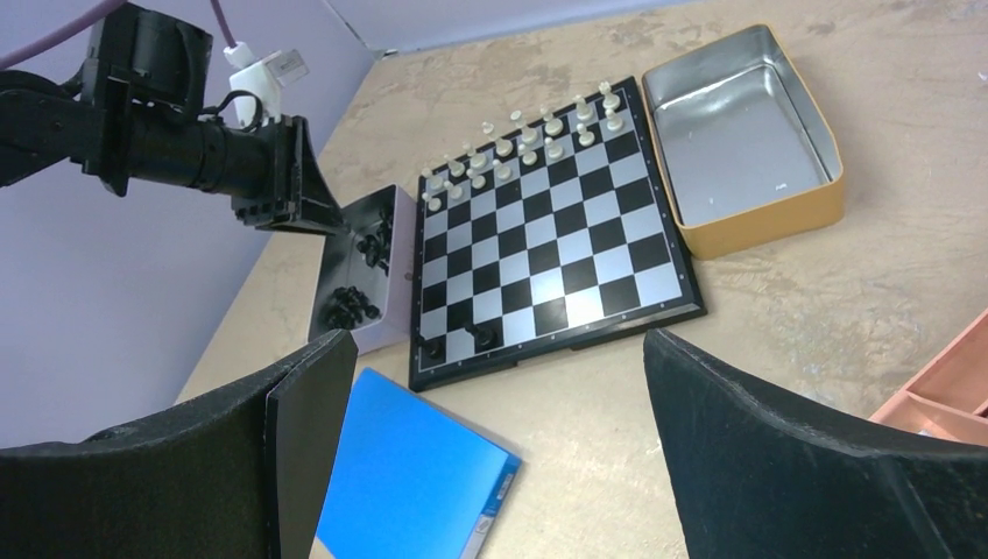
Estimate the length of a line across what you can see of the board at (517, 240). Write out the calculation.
Real span ≈ 27.2 cm
Endpoints: (414, 271), (664, 196)
Span in pixels = √((664 - 414)² + (271 - 196)²) = 261 px
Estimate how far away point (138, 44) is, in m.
0.351
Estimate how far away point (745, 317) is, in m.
0.378
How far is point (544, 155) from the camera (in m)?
0.539
